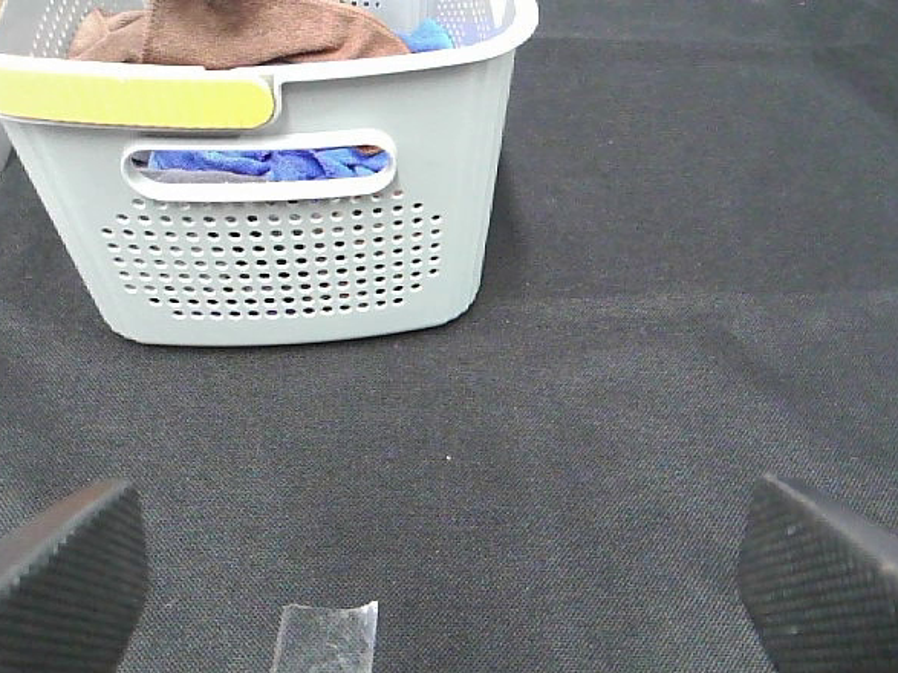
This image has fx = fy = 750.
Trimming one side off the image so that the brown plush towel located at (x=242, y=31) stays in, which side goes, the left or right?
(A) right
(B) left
(A)

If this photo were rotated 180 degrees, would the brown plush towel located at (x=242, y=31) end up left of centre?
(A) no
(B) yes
(A)

